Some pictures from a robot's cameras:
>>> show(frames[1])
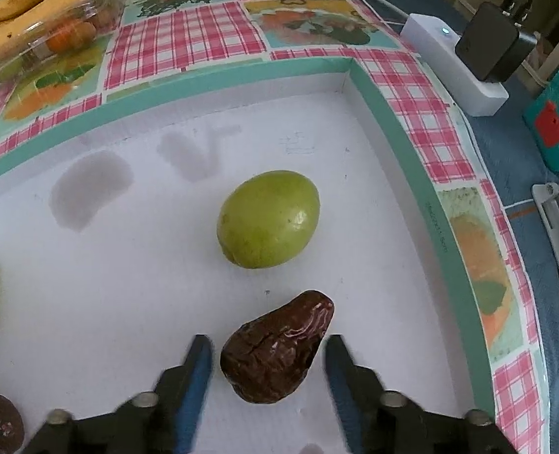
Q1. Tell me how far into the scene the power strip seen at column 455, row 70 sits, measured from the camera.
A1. Roughly 202 mm.

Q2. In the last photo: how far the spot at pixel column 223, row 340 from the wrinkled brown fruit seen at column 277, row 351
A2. Estimated: 38 mm.

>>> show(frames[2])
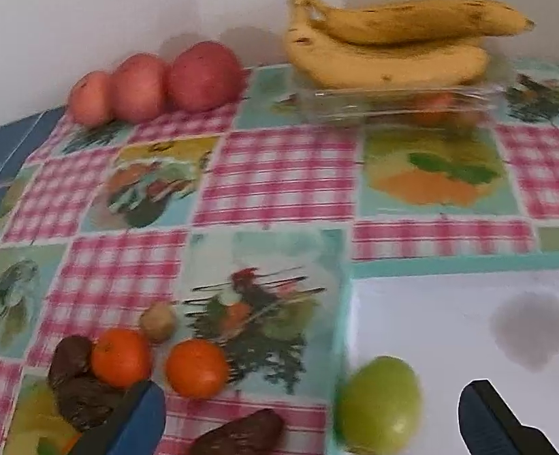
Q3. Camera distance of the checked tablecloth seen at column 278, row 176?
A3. 332 mm.

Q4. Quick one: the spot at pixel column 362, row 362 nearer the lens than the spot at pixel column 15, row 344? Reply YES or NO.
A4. YES.

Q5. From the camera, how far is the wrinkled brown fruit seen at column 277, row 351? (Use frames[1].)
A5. The camera is 105 mm from the wrinkled brown fruit seen at column 277, row 351.

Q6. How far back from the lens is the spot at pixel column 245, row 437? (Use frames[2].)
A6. Roughly 189 mm.

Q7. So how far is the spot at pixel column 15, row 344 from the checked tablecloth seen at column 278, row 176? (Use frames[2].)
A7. Looks like 263 mm.

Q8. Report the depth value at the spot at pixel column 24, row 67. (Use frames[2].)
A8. 528 mm or so.

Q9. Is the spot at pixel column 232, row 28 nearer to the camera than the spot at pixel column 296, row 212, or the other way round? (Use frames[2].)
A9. I'd say the spot at pixel column 296, row 212.

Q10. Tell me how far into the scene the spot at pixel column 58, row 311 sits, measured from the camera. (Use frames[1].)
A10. Somewhere near 128 mm.

